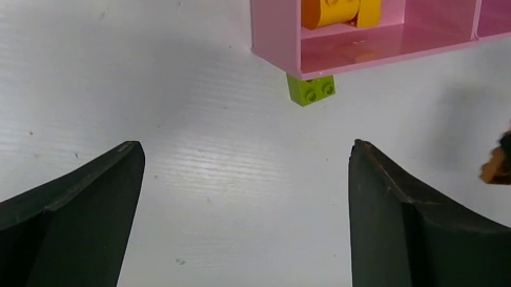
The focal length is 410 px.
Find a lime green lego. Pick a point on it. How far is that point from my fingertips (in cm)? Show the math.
Where the fingertips would meet: pixel (229, 153), depth ~ 14.9 cm
Lime green lego: pixel (305, 91), depth ~ 31.9 cm
Forward = object depth - fingertip depth = 31.9 - 14.9 = 17.0 cm
Right of the fingertips ~ 5.2 cm
Down from the fingertips ~ -2.8 cm
Distance = sqrt(forward**2 + right**2 + down**2) = sqrt(17.0**2 + 5.2**2 + (-2.8)**2) = 18.0 cm
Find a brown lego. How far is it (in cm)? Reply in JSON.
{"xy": [496, 173], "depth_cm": 31.8}
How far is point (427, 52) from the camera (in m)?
0.283
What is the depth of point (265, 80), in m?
0.323
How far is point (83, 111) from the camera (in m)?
0.275
